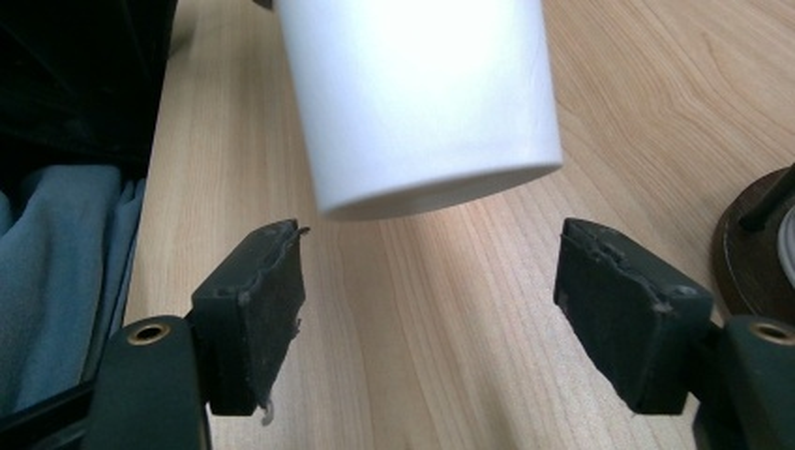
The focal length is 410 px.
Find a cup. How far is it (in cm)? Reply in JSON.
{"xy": [422, 79], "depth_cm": 8.1}
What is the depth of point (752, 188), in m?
0.17
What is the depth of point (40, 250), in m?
0.19
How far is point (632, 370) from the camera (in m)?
0.07
